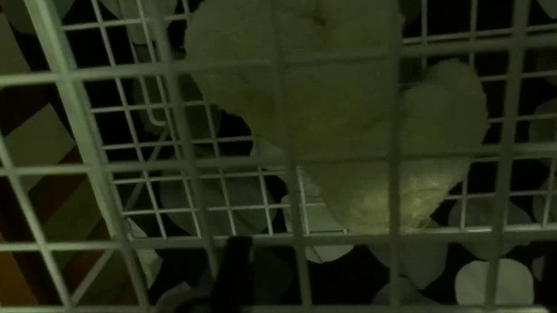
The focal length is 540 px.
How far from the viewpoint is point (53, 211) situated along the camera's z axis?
0.567 metres

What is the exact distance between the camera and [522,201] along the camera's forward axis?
528 mm

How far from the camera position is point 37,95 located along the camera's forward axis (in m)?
0.563

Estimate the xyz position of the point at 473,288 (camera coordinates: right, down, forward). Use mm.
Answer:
(209, 142, 567)

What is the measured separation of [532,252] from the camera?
549mm

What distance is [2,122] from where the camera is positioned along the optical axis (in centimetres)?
51.8

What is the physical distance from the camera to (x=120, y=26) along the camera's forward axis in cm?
50.5

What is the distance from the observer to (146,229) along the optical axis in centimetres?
58.4

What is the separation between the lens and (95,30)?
0.516 metres

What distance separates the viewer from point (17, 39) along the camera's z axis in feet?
1.770
